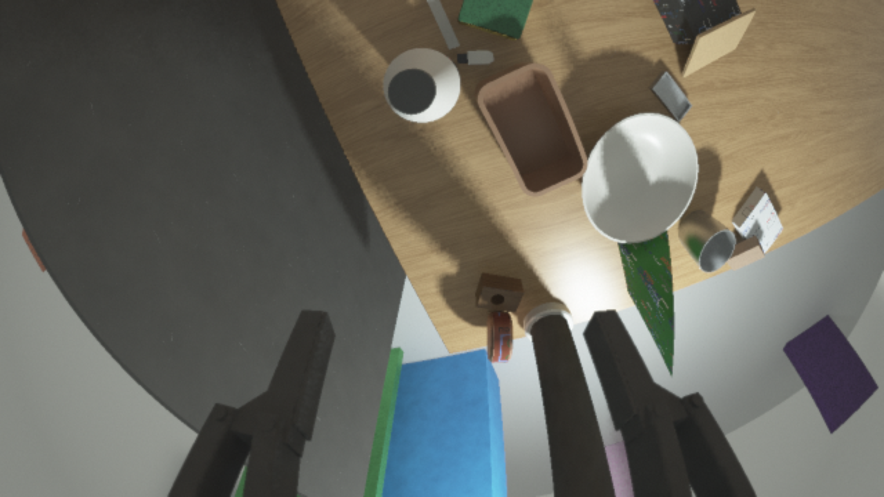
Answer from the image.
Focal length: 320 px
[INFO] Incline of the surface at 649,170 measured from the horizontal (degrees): 1
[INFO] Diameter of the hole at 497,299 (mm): 22
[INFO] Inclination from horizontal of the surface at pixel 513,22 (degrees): 0
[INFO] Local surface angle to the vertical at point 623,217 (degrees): 51
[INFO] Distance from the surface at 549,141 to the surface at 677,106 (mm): 202
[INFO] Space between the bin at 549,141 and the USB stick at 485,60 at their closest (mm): 14
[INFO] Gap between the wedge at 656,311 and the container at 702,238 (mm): 21
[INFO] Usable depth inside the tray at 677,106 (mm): 8
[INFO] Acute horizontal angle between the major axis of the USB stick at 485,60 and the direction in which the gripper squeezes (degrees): 6
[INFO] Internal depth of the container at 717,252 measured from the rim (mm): 68
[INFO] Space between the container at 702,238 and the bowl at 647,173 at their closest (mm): 53
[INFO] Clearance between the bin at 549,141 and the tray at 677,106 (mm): 137
